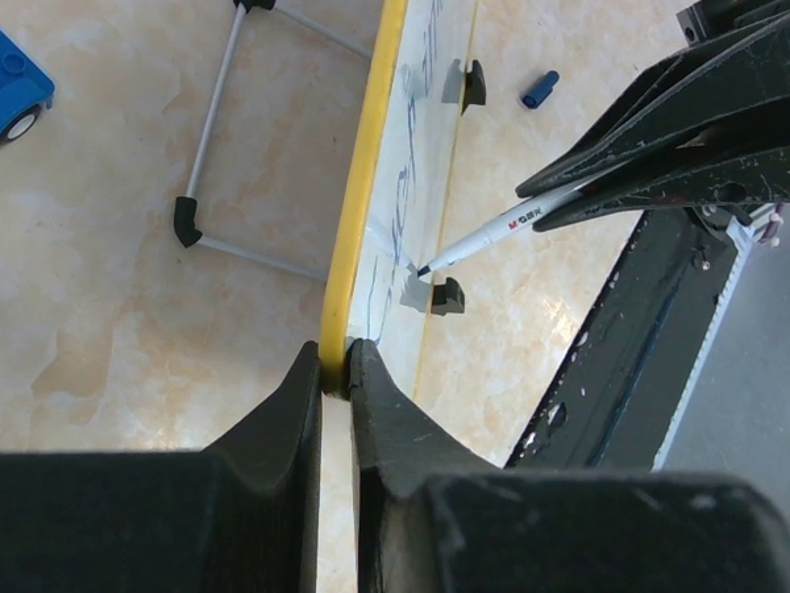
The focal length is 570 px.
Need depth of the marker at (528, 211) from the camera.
242 millimetres
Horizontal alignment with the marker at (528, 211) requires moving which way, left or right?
right
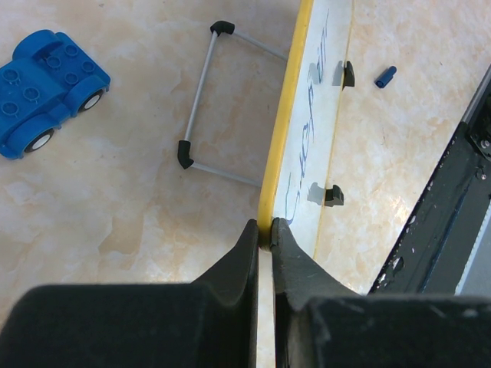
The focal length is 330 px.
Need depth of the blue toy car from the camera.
217 millimetres
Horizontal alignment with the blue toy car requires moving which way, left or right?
left
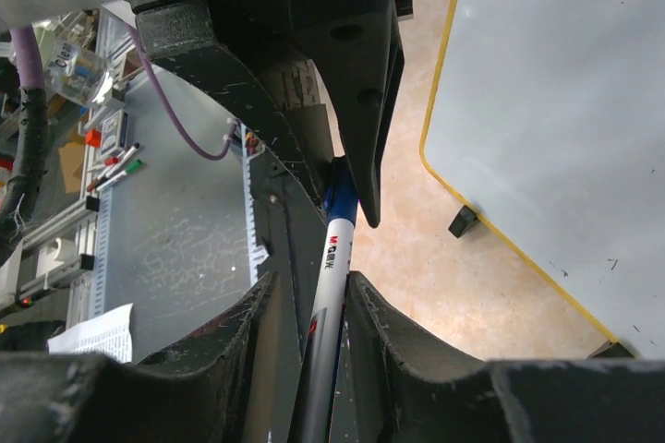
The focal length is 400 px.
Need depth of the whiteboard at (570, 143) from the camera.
238 millimetres
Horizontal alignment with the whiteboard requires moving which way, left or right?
right
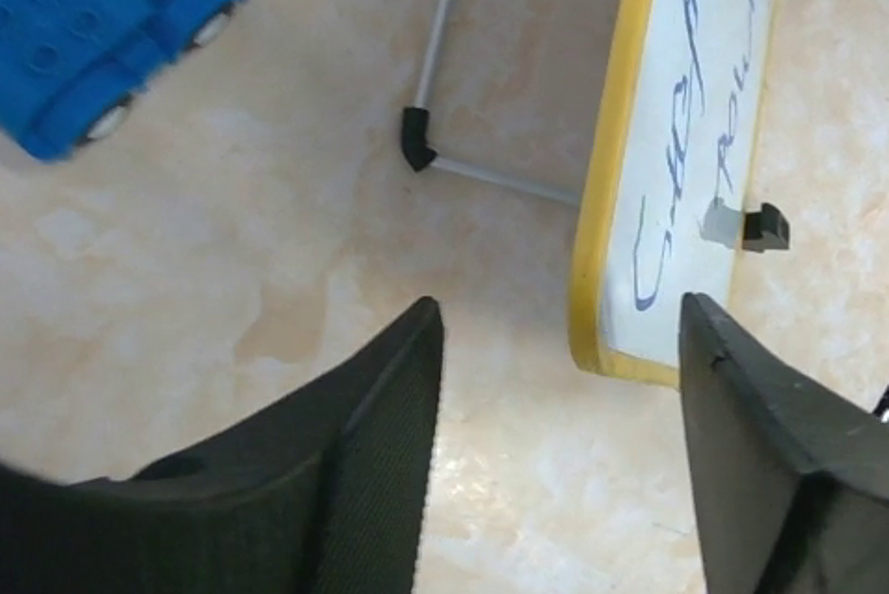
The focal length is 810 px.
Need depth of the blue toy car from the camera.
246 millimetres
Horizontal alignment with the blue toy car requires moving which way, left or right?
left
